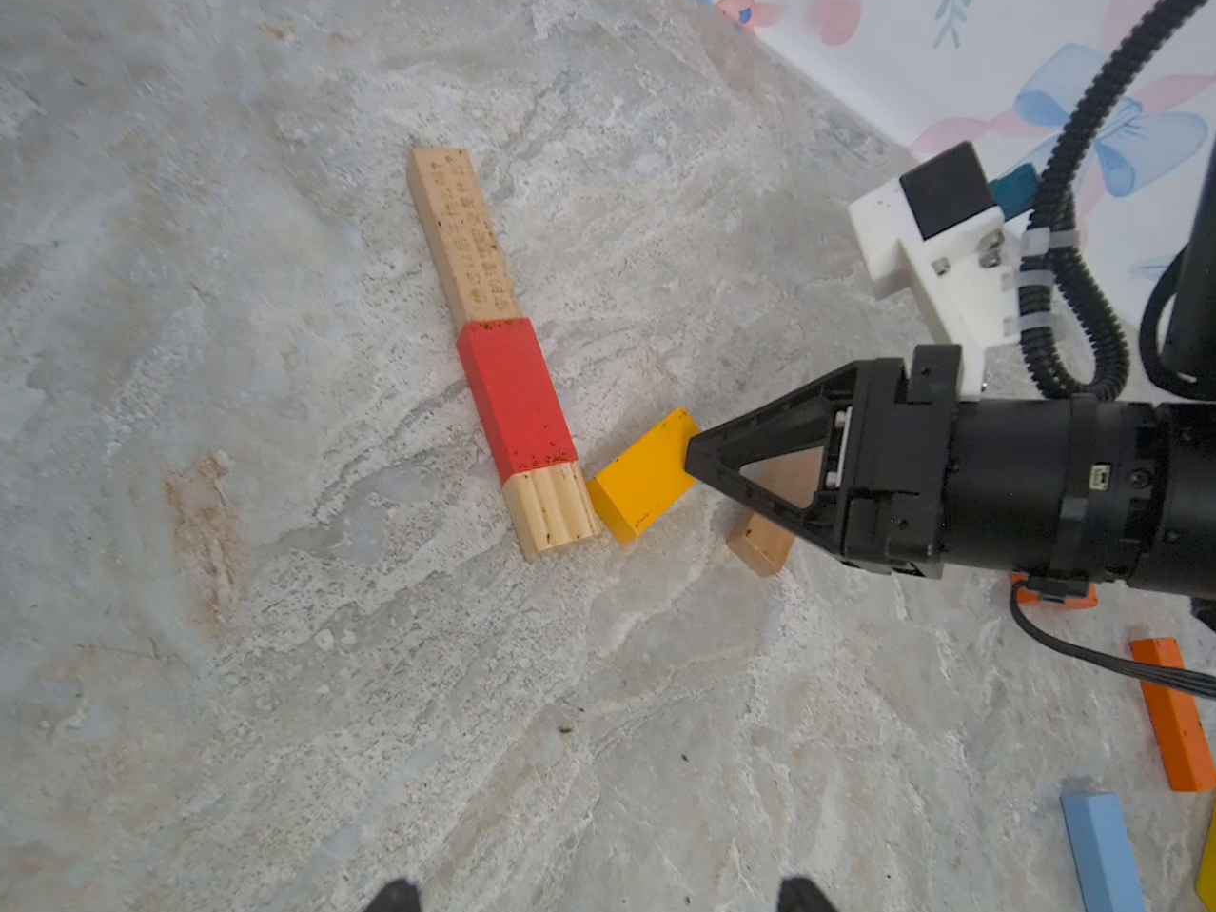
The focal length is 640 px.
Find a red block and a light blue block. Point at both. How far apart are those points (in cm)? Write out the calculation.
Red block: at (499, 349), depth ≈ 25.0 cm
Light blue block: at (1095, 813), depth ≈ 34.1 cm
Offset across the image ≈ 36.7 cm
Depth offset = 34.1 − 25.0 = 9.1 cm
Distance = √(offset across the image² + depth offset²) = √(36.7² + 9.1²) = 37.8 cm
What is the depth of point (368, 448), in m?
0.233
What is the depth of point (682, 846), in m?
0.247
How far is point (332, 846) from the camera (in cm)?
19.6
